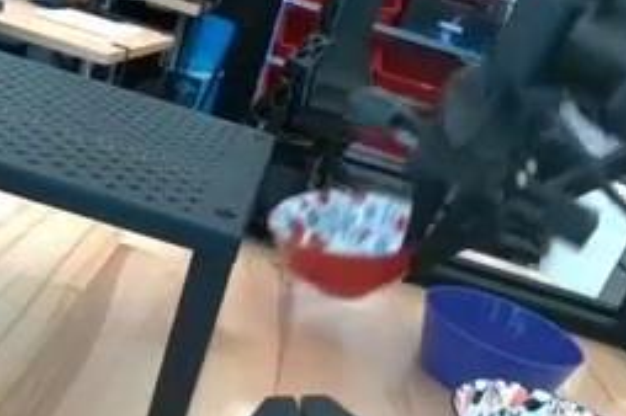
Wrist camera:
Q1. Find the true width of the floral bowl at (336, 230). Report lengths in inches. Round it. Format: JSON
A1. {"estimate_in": 4}

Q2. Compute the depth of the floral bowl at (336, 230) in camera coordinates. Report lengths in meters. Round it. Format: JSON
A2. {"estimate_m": 0.61}

